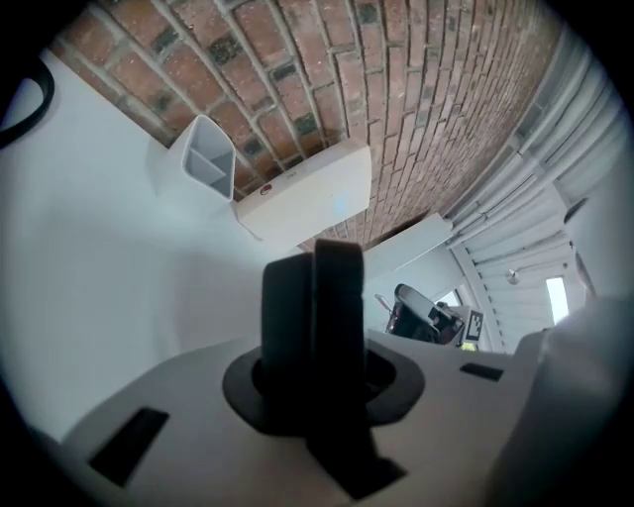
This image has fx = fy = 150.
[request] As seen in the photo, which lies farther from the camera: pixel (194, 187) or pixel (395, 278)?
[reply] pixel (395, 278)
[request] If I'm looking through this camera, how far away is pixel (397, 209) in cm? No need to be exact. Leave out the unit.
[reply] 89
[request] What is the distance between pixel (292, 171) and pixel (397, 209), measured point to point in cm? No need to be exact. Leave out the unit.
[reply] 83
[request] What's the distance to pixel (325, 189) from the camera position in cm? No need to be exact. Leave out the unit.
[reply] 32
